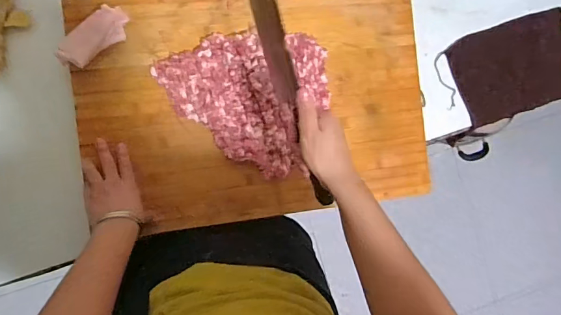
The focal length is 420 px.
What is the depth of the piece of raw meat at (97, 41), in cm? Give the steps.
Endpoints: (61, 61), (126, 14)
Actual size ≈ 11.9 cm
Size in pixels = √((126 − 61)² + (61 − 14)²) = 80 px
Distance = focal length × actual size ÷ size in pixels = 420 × 11.9 ÷ 80 = 62.5 cm
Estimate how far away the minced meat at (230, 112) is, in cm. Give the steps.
Endpoints: (150, 72), (326, 73)
Actual size ≈ 27.8 cm
Size in pixels = √((326 − 150)² + (73 − 72)²) = 176 px
Distance = focal length × actual size ÷ size in pixels = 420 × 27.8 ÷ 176 = 66.3 cm
